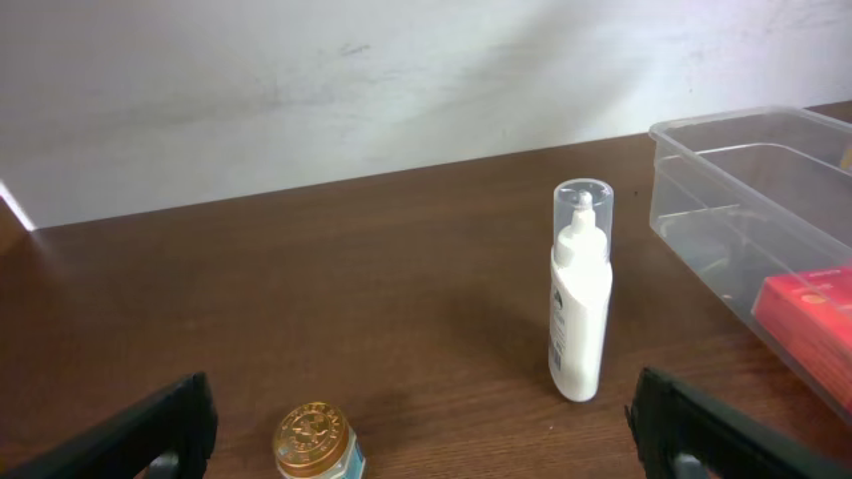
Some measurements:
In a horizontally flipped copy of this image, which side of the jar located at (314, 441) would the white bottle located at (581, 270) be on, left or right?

Left.

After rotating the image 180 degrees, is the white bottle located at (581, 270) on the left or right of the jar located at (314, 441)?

Left.

